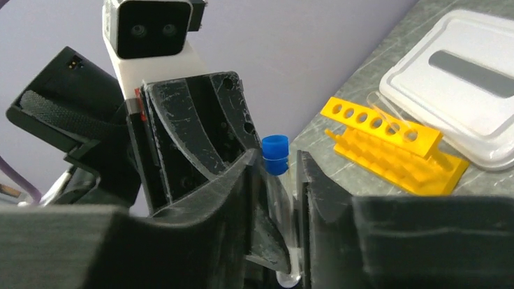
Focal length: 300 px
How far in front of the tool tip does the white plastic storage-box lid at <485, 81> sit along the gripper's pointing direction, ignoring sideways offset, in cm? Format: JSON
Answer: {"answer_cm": 25.5}
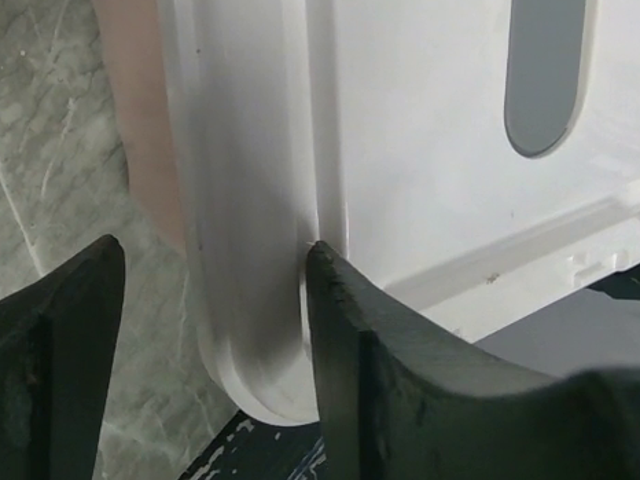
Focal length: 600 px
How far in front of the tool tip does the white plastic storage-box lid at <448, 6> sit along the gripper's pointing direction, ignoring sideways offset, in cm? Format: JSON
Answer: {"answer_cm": 5.5}
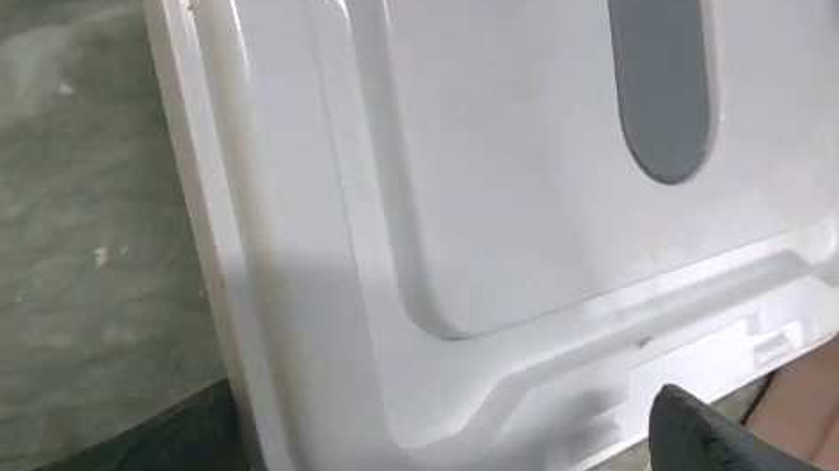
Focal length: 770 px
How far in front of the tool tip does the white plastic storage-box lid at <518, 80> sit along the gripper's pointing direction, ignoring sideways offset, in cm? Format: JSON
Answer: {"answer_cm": 5.2}
